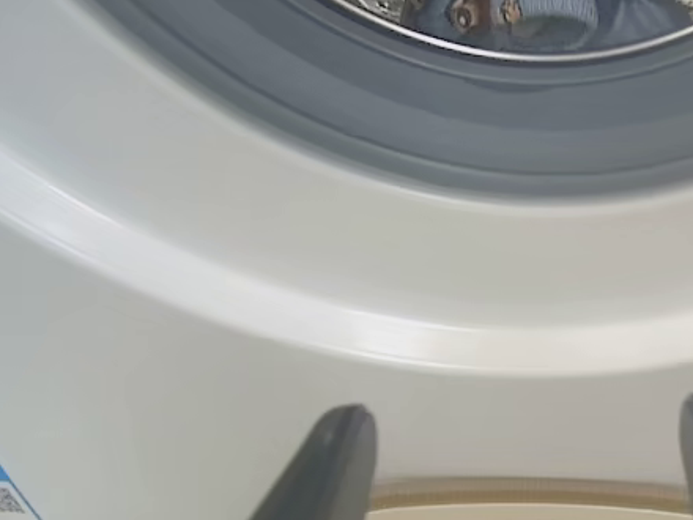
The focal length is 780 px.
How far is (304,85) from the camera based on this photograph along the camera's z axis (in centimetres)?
25.7

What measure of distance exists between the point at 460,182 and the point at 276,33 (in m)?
0.076

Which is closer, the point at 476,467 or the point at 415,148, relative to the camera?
the point at 415,148

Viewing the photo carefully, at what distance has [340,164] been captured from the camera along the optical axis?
0.267m

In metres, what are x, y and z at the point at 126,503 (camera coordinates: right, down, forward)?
(-0.106, 0.123, 0.417)

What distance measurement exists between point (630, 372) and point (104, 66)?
0.708 ft

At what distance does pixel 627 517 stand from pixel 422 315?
0.153 metres

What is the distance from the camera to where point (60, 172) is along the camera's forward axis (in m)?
0.281

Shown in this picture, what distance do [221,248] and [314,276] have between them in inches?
1.35

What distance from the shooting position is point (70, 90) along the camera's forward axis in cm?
25.8

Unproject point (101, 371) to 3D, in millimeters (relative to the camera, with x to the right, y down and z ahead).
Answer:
(-93, 45, 334)

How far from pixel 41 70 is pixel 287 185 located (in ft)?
0.255

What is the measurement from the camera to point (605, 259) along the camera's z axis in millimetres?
281

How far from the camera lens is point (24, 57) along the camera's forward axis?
25.2 centimetres

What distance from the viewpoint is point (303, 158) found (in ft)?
0.874

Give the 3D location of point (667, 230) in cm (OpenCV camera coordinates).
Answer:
(11.8, -1.1, 26.8)

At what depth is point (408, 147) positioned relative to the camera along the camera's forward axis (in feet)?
0.851

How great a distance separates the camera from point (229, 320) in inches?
11.97

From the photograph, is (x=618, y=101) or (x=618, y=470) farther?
(x=618, y=470)

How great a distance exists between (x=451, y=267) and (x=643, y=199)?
0.078 meters
